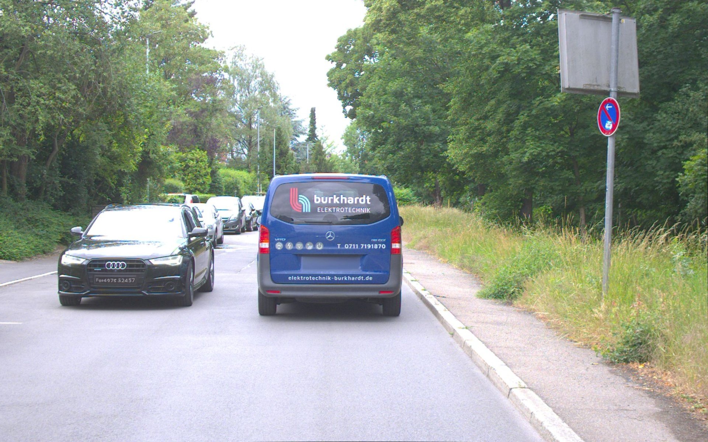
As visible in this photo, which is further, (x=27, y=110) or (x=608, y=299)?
(x=27, y=110)

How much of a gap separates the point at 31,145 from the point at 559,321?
21.6 meters

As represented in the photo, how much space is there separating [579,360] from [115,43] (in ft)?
81.3

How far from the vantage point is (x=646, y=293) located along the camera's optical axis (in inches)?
464

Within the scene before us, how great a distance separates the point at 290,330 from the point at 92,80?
73.6 feet

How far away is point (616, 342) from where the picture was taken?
12379 mm

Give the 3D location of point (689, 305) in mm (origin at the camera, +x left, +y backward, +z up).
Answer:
(-2854, -10695, -748)

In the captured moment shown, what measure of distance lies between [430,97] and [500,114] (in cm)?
1756

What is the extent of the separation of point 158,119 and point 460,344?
2733 centimetres

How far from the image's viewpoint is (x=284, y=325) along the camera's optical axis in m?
15.5

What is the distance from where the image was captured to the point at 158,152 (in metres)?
45.0

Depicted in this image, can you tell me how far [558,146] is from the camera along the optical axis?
35504 millimetres

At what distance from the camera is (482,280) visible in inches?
954

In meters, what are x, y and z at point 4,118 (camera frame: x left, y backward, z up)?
(8.49, -30.94, 2.38)

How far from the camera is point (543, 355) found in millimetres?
12074

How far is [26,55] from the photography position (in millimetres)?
30527

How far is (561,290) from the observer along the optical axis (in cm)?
1625

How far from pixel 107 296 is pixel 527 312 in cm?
575

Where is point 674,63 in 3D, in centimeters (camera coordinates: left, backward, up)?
(-963, -3761, 453)

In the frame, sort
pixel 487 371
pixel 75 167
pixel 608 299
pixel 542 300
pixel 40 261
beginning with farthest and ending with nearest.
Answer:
pixel 75 167, pixel 40 261, pixel 542 300, pixel 608 299, pixel 487 371

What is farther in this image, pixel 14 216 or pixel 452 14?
pixel 452 14

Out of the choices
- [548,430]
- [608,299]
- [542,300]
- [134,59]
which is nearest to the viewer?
[548,430]

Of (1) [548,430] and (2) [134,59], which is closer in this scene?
(1) [548,430]
